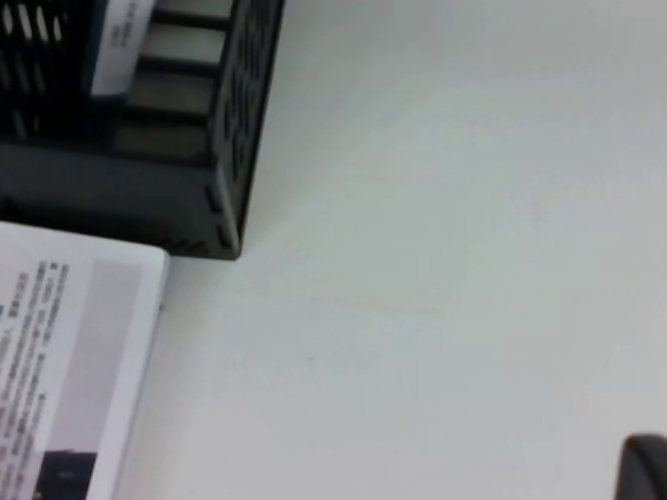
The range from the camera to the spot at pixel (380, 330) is 376 mm.
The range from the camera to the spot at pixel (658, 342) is 378 mm.
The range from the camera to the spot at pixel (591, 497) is 357 mm.
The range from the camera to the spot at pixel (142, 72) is 420 mm.
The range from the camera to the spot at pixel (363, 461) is 358 mm.
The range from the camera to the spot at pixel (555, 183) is 401 mm.
